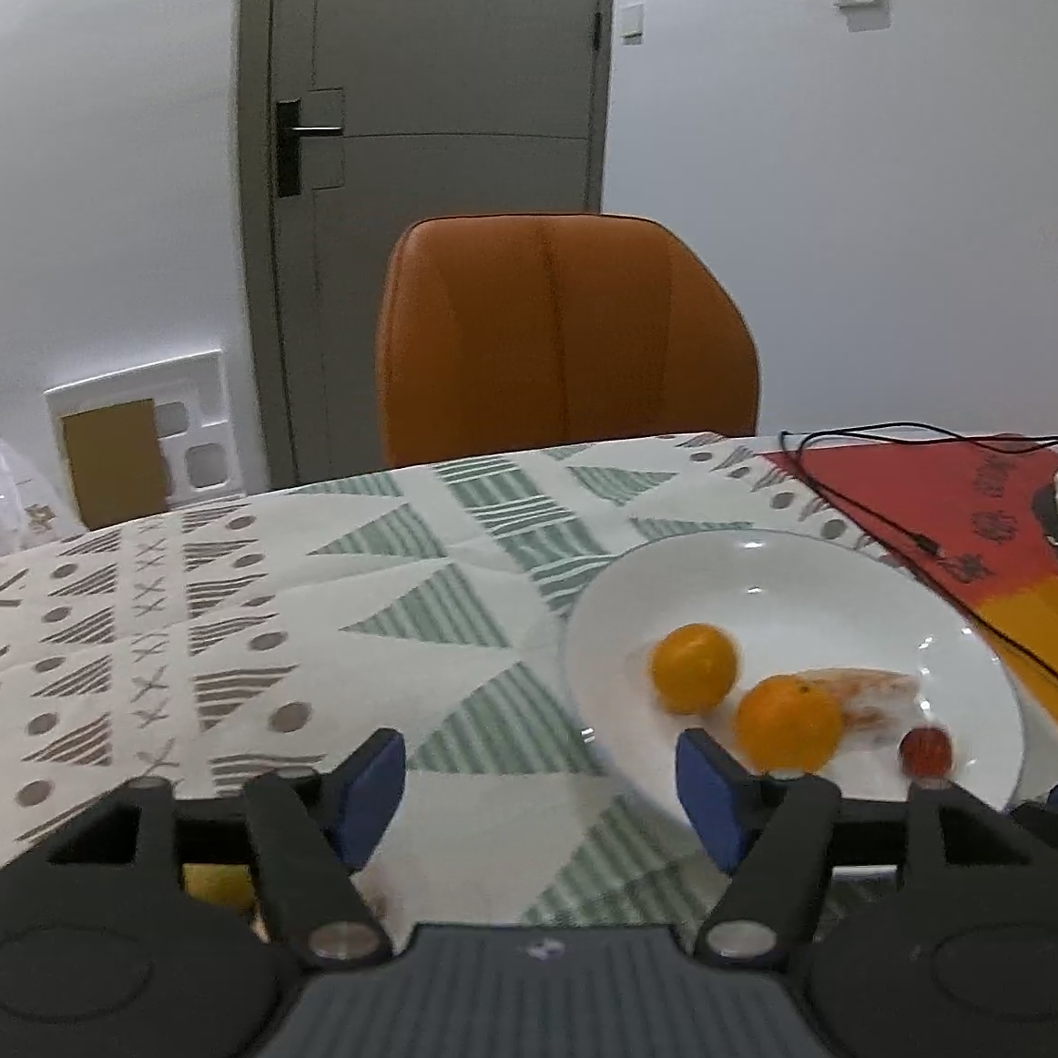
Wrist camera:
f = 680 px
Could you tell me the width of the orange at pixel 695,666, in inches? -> About 1.5 in.
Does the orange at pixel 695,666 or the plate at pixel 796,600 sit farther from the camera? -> My answer is the plate.
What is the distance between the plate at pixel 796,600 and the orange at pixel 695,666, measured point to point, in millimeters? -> About 95 mm, straight-line.
